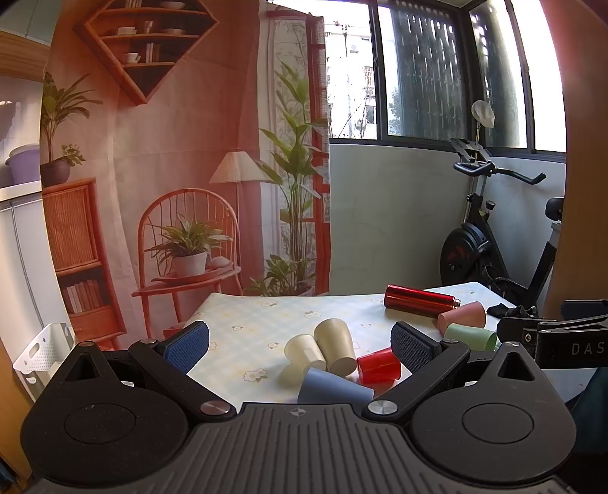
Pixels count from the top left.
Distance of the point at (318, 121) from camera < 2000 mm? yep
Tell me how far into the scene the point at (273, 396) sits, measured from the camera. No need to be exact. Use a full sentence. The z-distance from the camera to the point at (273, 396) is 415 mm.
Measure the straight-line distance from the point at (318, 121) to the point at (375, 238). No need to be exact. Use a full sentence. distance from the point at (318, 121) to the point at (375, 238) is roughly 760 mm
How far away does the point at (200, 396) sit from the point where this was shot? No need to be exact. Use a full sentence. The point at (200, 396) appears at a camera distance of 65 mm.
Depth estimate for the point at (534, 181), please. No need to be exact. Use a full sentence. Seen from the camera, the point at (534, 181) lies at a depth of 949 mm.
